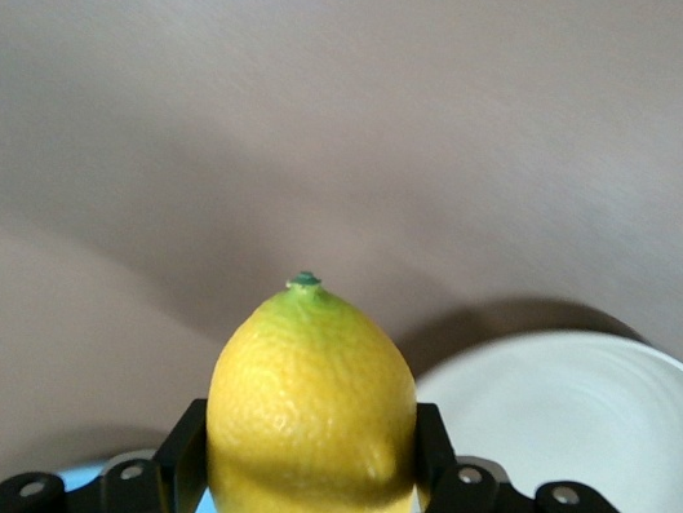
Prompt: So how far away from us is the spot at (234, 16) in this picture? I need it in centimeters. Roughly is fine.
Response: The spot at (234, 16) sits about 21cm away.

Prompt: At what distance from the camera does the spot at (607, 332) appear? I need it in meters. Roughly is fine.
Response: Roughly 0.25m.

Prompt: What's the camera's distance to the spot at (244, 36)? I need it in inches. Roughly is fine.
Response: It's roughly 8in from the lens.

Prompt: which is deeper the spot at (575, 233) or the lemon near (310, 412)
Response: The spot at (575, 233), by depth.

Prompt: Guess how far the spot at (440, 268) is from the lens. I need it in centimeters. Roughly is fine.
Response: It's 24cm away.

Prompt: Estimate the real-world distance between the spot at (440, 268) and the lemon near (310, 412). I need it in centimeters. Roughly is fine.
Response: Around 14cm.

